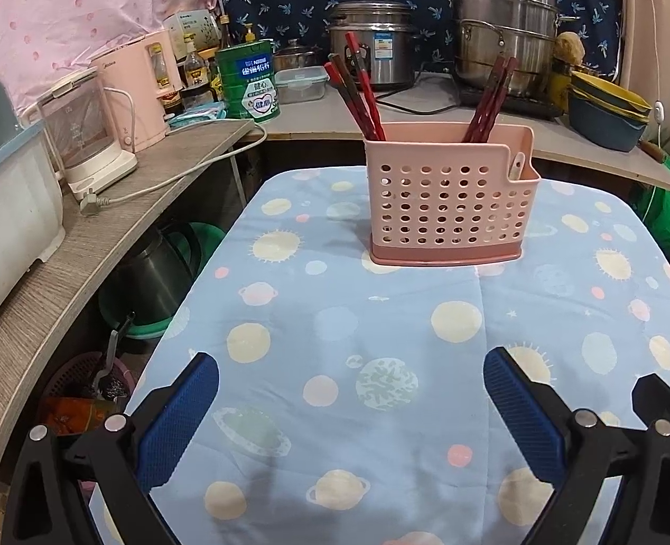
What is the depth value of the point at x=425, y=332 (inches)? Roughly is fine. 12 inches
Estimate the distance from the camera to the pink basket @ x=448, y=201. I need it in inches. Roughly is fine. 12 inches
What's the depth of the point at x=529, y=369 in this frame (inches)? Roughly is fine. 10 inches
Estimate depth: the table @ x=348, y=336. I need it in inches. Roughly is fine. 12 inches
